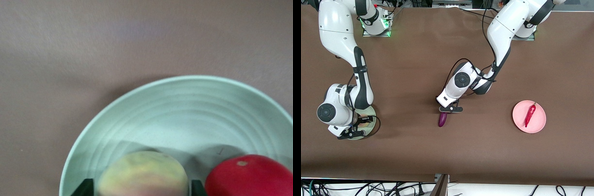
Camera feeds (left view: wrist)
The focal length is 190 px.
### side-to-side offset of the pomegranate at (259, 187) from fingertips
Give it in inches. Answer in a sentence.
It comes to 3.2 inches right.

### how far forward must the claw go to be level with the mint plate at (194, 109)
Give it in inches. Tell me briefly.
0.6 inches.

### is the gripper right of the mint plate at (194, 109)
No.

